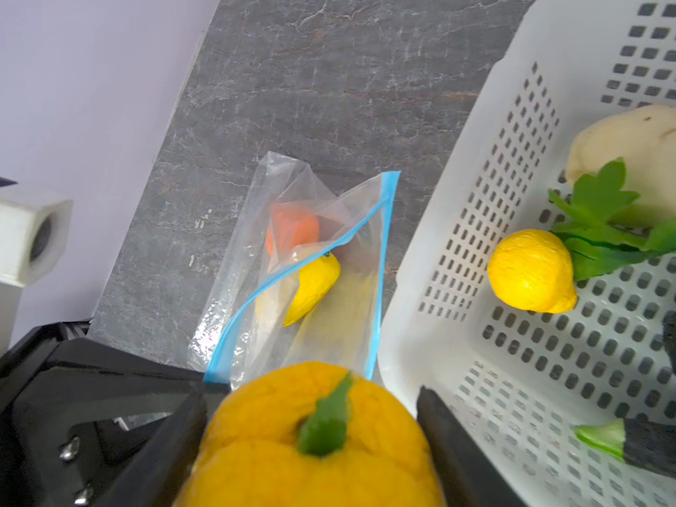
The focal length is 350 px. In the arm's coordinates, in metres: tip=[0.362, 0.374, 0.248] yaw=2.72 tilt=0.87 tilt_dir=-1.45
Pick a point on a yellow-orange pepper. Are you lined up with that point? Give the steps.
Yellow-orange pepper: at (292, 477)
Going straight down, the gripper lands at: (306, 411)
Error right in the image ~ 0.014 m (measured in the arm's xy plane; from this camera angle, the point appears left of the landing spot)
Error up in the image ~ -0.002 m
Image right, in the arm's axes = (cos(yaw), sin(yaw)) = (cos(2.72), sin(2.72)) = (-0.912, 0.409)
Image up, in the arm's axes = (-sin(yaw), cos(yaw)) = (-0.409, -0.912)
Move = error right * image right + error up * image up = 0.014 * (-0.912, 0.409) + (-0.002) * (-0.409, -0.912) = (-0.012, 0.008) m
Target = tip + move = (0.362, 0.374) + (-0.012, 0.008) = (0.350, 0.382) m
Length of the move = sqrt((-0.012)**2 + 0.008**2) = 0.014 m
Lined up (within 0.02 m)? 0.014 < 0.02, so yes
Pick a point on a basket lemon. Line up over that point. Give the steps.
Basket lemon: at (531, 271)
Going straight down, the gripper lands at: (306, 411)
Error right in the image ~ 0.061 m
Error up in the image ~ 0.046 m
Image right, in the arm's axes = (cos(yaw), sin(yaw)) = (cos(2.72), sin(2.72)) = (-0.912, 0.409)
Image up, in the arm's axes = (-sin(yaw), cos(yaw)) = (-0.409, -0.912)
Move = error right * image right + error up * image up = 0.061 * (-0.912, 0.409) + 0.046 * (-0.409, -0.912) = (-0.074, -0.017) m
Target = tip + move = (0.362, 0.374) + (-0.074, -0.017) = (0.288, 0.357) m
Length of the move = sqrt((-0.074)**2 + (-0.017)**2) = 0.076 m
Lined up before the move (within 0.02 m)? 0.076 >= 0.02, so no
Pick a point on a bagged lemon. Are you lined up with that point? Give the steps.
Bagged lemon: at (312, 284)
Going straight down, the gripper lands at: (306, 411)
Error right in the image ~ -0.102 m
Error up in the image ~ 0.044 m
Image right, in the arm's axes = (cos(yaw), sin(yaw)) = (cos(2.72), sin(2.72)) = (-0.912, 0.409)
Image up, in the arm's axes = (-sin(yaw), cos(yaw)) = (-0.409, -0.912)
Move = error right * image right + error up * image up = -0.102 * (-0.912, 0.409) + 0.044 * (-0.409, -0.912) = (0.075, -0.082) m
Target = tip + move = (0.362, 0.374) + (0.075, -0.082) = (0.437, 0.292) m
Length of the move = sqrt(0.075**2 + (-0.082)**2) = 0.111 m
Lined up (within 0.02 m)? 0.111 >= 0.02, so no
